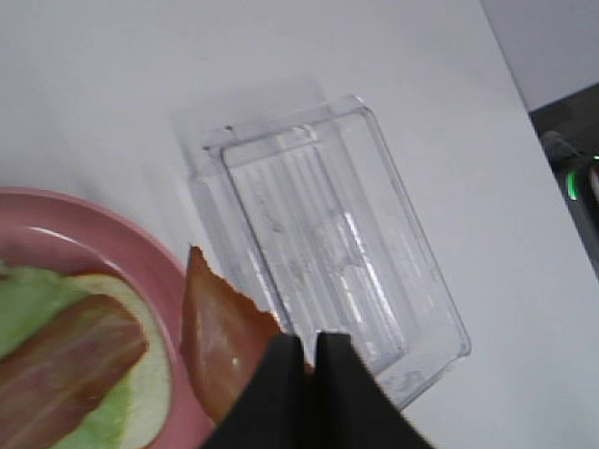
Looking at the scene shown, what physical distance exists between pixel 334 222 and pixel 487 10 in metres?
0.344

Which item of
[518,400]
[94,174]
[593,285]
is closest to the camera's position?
[94,174]

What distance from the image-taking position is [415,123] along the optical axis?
52.5cm

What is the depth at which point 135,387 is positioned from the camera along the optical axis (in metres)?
0.297

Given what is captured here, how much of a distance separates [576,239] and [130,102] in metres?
0.475

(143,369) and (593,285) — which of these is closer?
(143,369)

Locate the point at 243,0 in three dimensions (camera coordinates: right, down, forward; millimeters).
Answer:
(-41, -164, 446)

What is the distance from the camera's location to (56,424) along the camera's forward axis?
0.877 feet

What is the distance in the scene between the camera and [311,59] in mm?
471

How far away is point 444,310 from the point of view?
0.458m

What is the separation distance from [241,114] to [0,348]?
0.217m

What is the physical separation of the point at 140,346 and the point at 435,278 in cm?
25.2

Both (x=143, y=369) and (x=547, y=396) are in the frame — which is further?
(x=547, y=396)

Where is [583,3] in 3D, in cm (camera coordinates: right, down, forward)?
(26.5, -20.7, 56.9)

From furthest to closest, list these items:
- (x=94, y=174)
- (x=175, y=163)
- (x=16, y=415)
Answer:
(x=175, y=163) > (x=94, y=174) > (x=16, y=415)

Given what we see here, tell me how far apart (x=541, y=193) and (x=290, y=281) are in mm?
335

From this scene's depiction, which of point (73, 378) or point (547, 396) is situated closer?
point (73, 378)

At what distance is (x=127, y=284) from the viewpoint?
0.317 metres

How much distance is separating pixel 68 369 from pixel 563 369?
45.4cm

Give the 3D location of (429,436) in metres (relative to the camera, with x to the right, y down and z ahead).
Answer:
(0.094, 0.153, 0.443)

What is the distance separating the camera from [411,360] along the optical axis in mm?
441

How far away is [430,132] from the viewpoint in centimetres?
53.5

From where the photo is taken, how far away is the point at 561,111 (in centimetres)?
226.8
